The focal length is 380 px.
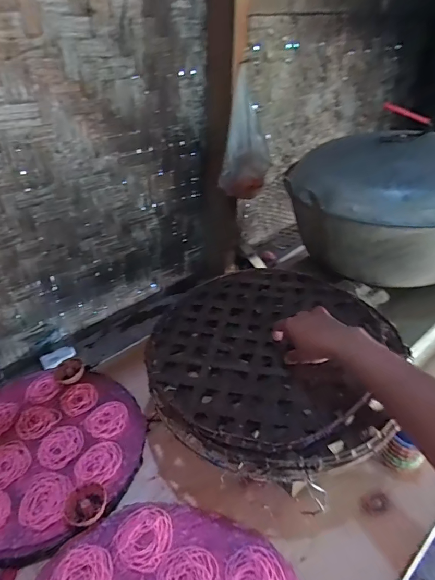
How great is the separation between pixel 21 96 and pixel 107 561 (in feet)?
2.556

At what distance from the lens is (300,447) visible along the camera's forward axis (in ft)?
1.676

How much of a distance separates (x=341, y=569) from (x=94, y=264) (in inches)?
31.92

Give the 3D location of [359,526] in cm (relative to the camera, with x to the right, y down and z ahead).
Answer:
(20.9, 34.9, 56.5)

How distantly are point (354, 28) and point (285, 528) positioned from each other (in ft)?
4.808

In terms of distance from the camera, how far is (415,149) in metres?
0.757

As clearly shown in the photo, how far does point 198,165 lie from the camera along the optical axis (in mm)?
1079

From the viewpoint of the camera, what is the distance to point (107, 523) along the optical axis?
56.1cm

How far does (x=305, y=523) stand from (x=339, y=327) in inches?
11.64

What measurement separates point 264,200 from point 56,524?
1.106 m

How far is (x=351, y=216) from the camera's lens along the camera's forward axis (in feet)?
2.343

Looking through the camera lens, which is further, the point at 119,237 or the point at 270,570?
the point at 119,237

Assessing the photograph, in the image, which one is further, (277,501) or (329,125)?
(329,125)

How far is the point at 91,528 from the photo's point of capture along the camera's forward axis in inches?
21.81

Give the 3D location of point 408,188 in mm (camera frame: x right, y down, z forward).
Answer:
(336, -179, 674)

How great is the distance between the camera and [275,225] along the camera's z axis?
4.695 ft

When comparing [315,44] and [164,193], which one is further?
[315,44]

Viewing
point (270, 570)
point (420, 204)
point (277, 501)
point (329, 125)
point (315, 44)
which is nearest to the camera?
point (270, 570)

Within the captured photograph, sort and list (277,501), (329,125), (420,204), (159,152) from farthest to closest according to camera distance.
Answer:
1. (329,125)
2. (159,152)
3. (420,204)
4. (277,501)

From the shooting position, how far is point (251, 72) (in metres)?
1.074

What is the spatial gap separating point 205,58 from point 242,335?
70.9 cm

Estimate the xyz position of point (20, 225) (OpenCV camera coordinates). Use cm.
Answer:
(-42.4, -14.0, 82.5)

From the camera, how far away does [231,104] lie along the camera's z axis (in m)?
0.935
